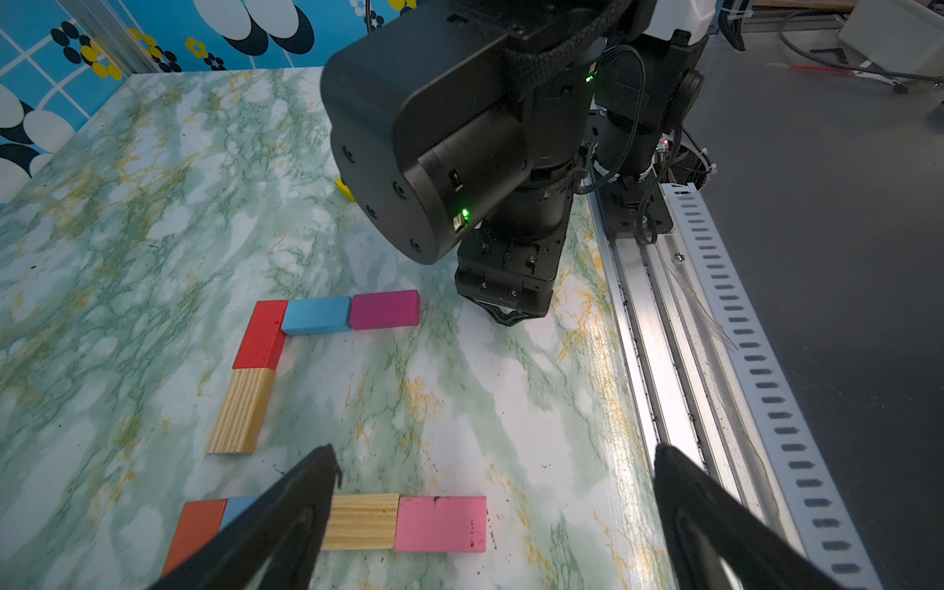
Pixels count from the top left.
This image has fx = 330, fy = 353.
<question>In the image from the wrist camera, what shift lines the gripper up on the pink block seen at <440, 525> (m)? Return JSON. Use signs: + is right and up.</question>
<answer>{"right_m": -0.031, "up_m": -0.150}</answer>
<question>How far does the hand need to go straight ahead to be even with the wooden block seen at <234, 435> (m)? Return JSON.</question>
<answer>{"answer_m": 0.112}</answer>
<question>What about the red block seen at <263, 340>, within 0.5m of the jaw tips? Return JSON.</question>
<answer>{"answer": true}</answer>
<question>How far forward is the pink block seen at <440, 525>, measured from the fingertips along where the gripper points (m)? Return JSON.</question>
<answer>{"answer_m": 0.064}</answer>
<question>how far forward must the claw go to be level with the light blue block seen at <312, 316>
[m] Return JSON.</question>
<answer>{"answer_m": 0.191}</answer>
